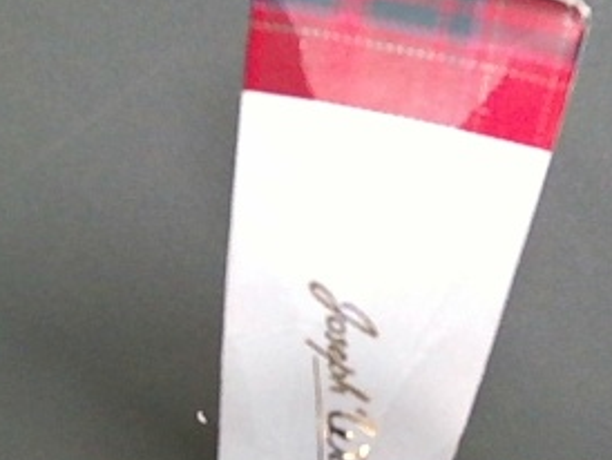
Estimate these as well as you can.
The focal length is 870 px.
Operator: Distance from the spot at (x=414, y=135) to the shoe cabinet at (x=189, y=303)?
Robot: no shoe cabinet in this image
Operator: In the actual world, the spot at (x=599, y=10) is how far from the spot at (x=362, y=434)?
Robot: 13.2 centimetres
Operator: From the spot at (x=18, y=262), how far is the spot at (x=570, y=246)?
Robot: 14.0 centimetres
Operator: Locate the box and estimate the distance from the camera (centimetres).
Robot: (x=385, y=336), 11.3 centimetres
